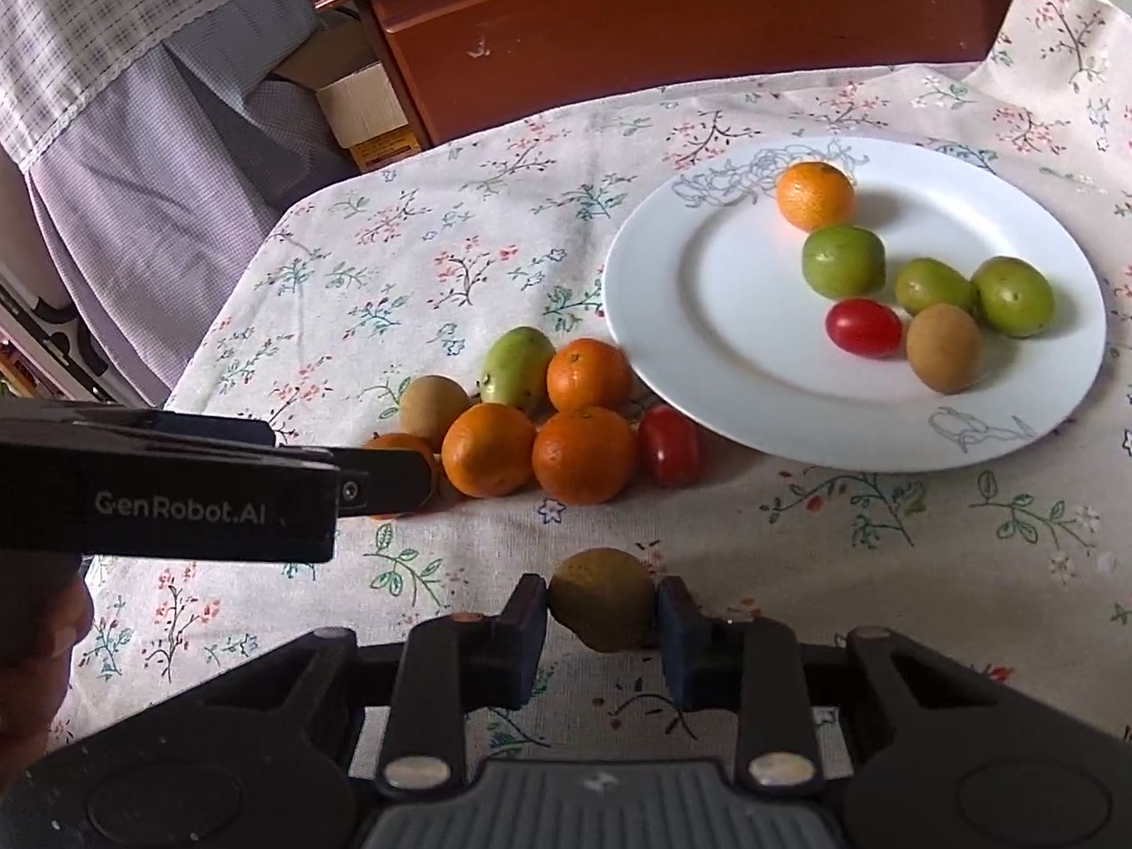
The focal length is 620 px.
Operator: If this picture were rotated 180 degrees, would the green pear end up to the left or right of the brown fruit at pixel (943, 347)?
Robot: Right
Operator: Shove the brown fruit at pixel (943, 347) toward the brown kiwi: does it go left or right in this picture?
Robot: Left
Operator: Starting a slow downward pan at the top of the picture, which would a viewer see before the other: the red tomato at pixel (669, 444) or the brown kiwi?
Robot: The red tomato
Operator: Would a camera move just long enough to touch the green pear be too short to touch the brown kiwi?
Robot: No
